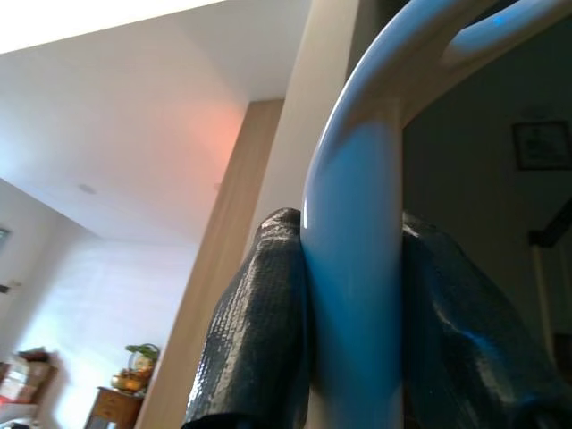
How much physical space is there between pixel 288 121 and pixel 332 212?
0.789m

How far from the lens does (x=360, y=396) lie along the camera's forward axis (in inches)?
2.71

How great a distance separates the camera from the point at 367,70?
0.066m

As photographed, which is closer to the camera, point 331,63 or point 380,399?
point 380,399

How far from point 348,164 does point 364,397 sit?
4.5 centimetres

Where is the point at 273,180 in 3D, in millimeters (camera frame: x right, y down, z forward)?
(-26, -61, 793)

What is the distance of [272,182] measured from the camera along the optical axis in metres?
0.793

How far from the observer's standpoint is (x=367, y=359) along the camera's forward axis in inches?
2.69

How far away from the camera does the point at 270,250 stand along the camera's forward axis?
6.9cm

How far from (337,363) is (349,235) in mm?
25

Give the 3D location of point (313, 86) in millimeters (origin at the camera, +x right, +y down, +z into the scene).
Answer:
(65, -289, 850)

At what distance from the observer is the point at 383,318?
0.224 ft

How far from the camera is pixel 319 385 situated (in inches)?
2.89

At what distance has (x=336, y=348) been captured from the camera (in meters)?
0.070

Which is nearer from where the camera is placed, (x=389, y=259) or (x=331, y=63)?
(x=389, y=259)

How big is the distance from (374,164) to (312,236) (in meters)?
0.019

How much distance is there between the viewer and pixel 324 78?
84.5 centimetres

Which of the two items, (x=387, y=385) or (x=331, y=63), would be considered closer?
(x=387, y=385)

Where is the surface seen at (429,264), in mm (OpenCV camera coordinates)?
(25, 10, 62)
